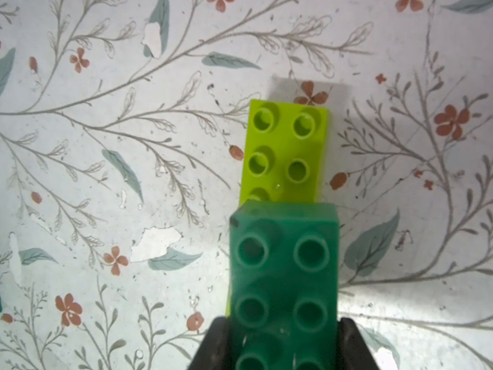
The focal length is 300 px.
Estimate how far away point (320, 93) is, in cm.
13.5
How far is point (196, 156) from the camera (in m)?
0.15
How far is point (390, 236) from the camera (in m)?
0.13
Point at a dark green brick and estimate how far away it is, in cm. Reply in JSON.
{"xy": [283, 298], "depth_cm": 8.8}
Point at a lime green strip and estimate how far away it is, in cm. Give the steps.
Location: (285, 148)
Endpoints: (244, 151), (323, 159)
Span in pixels = √((323 - 244)² + (159 - 151)²) = 79 px
Actual span ≈ 3.2 cm
Depth = focal length × actual span / span in pixels = 300 × 3.2 / 79 = 12.2 cm
